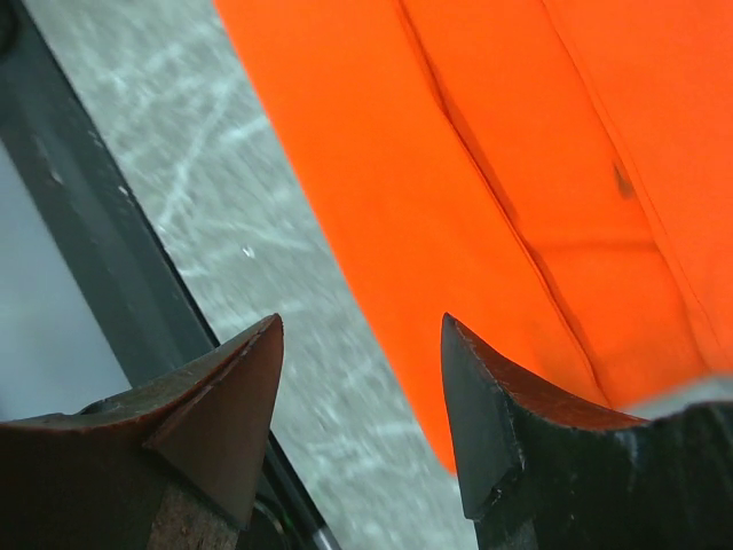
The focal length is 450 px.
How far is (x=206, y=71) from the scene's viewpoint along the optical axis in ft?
1.054

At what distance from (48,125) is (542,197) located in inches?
17.69

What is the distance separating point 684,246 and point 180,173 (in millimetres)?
330

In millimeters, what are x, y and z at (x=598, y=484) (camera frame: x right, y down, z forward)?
(25, 23, 49)

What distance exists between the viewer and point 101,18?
0.371 meters

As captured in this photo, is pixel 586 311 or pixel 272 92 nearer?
pixel 586 311

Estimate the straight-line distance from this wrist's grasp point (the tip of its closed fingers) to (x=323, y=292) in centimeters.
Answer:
14.8

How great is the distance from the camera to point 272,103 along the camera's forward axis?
29.2cm

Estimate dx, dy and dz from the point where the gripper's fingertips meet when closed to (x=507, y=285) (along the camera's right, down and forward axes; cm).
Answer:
(7.4, -1.2, 8.4)

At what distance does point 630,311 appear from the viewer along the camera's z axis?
20.6cm

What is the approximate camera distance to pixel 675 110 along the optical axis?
0.615 feet

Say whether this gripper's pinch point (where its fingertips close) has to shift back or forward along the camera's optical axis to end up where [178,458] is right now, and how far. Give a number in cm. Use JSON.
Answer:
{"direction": "back", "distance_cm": 7.6}

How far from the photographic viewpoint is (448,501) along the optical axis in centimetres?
26.9

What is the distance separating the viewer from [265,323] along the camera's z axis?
137 mm

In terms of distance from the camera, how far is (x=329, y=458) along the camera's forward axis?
309mm

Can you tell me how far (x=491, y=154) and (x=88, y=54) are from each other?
0.368 metres

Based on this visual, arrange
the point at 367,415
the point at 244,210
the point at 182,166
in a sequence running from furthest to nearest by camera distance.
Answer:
1. the point at 182,166
2. the point at 244,210
3. the point at 367,415

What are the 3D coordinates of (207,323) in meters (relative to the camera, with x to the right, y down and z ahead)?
(-0.131, 0.040, 0.351)

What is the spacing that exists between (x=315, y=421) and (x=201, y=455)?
0.240m

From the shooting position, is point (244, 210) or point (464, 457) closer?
point (464, 457)

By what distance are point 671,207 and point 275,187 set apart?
0.226 m

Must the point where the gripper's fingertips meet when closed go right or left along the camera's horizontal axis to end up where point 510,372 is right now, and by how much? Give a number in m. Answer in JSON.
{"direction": "right", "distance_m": 0.034}

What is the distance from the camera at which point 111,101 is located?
0.377 metres

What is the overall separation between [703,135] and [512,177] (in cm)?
7.8

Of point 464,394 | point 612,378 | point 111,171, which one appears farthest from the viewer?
point 111,171

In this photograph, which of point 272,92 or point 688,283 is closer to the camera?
point 688,283

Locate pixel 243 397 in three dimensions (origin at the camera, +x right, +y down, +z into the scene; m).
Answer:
(-0.031, 0.029, 0.106)
